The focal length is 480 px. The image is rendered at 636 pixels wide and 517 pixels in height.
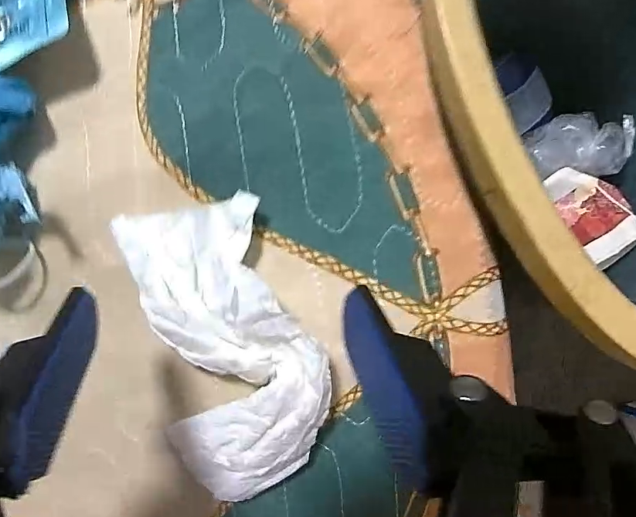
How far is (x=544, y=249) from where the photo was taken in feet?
0.421

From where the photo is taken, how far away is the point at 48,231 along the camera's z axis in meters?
0.155

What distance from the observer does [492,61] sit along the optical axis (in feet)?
1.057

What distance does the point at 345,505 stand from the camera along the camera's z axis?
0.153 m

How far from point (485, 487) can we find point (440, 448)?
1.2cm

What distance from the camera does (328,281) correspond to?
0.157m

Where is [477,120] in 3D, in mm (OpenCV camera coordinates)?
(48, -38, 129)

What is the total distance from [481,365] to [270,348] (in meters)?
0.072

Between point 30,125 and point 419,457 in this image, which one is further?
point 30,125

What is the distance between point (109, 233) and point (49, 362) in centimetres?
8.4

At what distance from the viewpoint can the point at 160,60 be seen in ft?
0.518

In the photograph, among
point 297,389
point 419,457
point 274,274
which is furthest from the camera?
point 274,274

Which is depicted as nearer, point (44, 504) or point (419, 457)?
point (419, 457)

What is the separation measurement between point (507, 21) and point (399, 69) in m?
0.202

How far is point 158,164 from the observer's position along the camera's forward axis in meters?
0.157

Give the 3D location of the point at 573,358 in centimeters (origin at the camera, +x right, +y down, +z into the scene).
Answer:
(24.6, 10.2, 40.1)

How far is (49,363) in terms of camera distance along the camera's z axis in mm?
80
